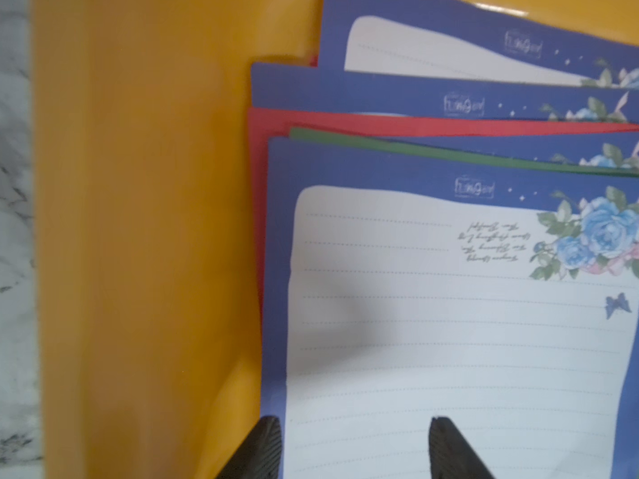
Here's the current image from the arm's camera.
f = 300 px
<question>tcp to the stationery paper at pixel 285,87 along the approach axis, how far
1. 0.03 metres
2. 0.06 metres</question>
<answer>2</answer>
<question>For the next grasp on the stationery paper at pixel 285,87, shift left or shift right?
1. left
2. right</question>
<answer>1</answer>
<question>How far do you have to raise or lower the gripper, in its own frame, to point straight at the stationery paper at pixel 285,87?
1. down: 0.09 metres
2. up: 0.09 metres</question>
<answer>2</answer>
